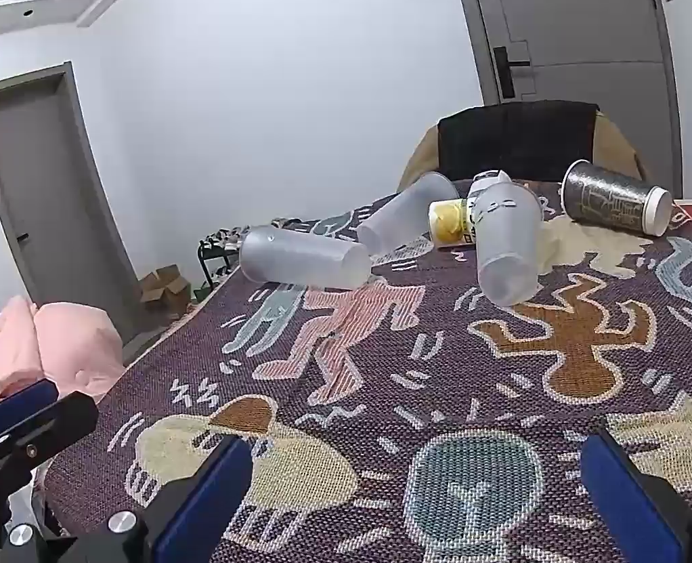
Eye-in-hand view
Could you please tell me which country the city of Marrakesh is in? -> Morocco
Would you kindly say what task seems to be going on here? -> A two-fingered gripper seems to be about to pick up or tidy the cups lying ahead of it.
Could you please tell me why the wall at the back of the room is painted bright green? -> The wall at the back is actually white, not bright green.
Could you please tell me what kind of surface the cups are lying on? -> A patterned woven cloth
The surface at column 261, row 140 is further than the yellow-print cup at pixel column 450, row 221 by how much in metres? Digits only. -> 1.610
